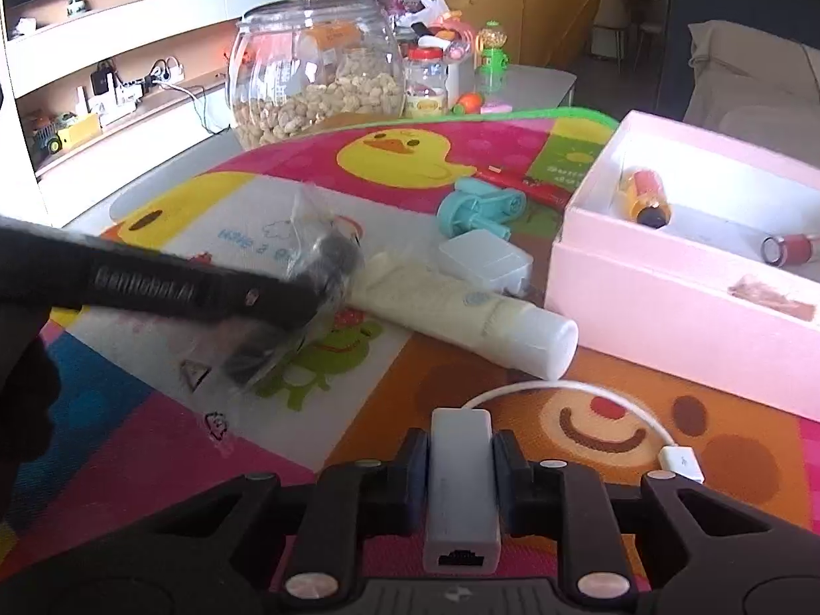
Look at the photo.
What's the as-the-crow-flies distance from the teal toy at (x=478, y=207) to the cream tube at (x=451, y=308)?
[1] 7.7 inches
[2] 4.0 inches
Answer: [2]
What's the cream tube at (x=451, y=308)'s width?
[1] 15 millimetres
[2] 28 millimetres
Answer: [2]
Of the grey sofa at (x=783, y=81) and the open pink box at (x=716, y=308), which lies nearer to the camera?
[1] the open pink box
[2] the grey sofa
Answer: [1]
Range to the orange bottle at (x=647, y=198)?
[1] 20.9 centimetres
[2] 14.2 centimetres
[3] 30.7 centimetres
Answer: [3]
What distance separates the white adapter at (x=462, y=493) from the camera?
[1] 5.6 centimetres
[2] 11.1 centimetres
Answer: [2]
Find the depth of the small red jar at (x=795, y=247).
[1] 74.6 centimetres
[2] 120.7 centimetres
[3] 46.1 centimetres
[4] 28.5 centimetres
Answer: [4]
